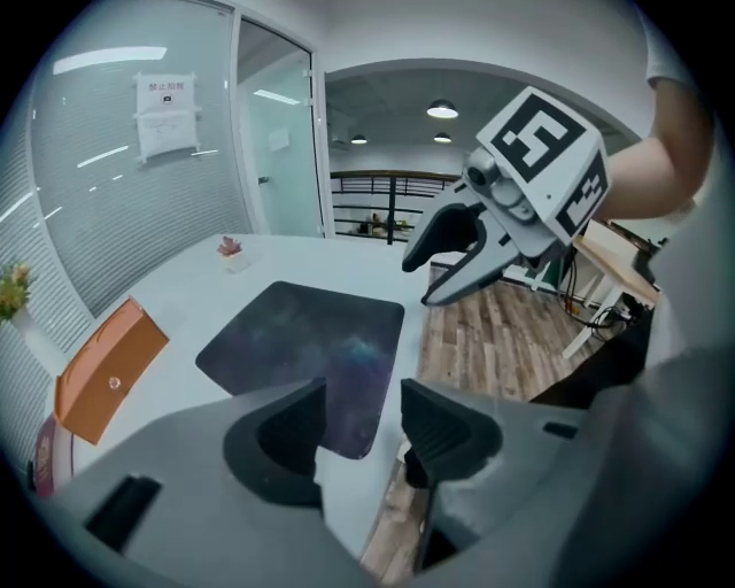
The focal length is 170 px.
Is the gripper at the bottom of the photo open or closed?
It's open
distance from camera to the mat near (304, 350)?
20.0 centimeters.
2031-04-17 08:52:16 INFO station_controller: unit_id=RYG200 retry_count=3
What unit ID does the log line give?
The unit ID in the log line is RYG200.
Compare the spot at (353, 147) with the spot at (265, 355): which one is closer to the camera?
The spot at (265, 355).
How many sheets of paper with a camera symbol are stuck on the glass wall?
Just one
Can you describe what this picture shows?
A wide-angle view over a gripper's jaws shows a white table with a dark mat, an orange-brown object and a small potted plant, while a person's arm is near a second gripper with black and white markers on the right.
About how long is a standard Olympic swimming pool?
An Olympic swimming pool is 50 metres long.
